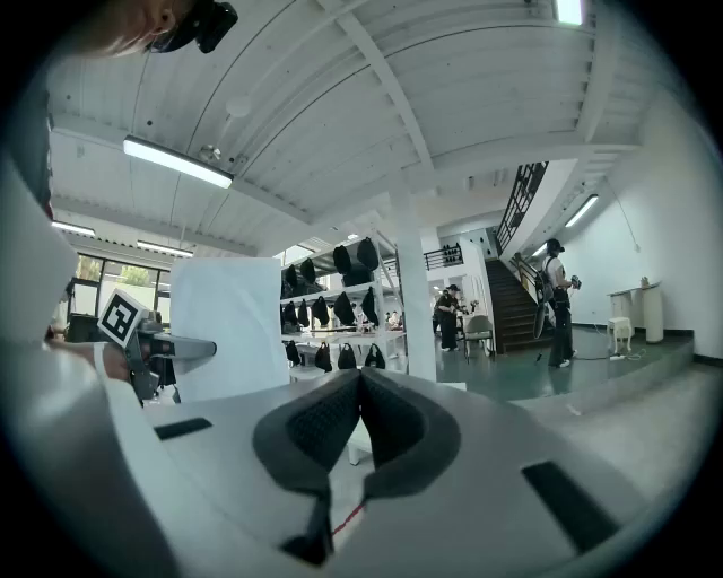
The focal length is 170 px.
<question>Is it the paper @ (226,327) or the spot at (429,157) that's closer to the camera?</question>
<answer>paper @ (226,327)</answer>
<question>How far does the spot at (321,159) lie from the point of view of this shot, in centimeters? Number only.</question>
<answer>158.8</answer>
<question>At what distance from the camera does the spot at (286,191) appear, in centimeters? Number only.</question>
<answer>199.5</answer>
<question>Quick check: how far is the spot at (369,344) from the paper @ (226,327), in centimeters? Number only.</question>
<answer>107.0</answer>
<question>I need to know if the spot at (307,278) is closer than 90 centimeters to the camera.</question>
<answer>No</answer>
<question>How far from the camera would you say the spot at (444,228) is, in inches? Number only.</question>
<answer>250.6</answer>
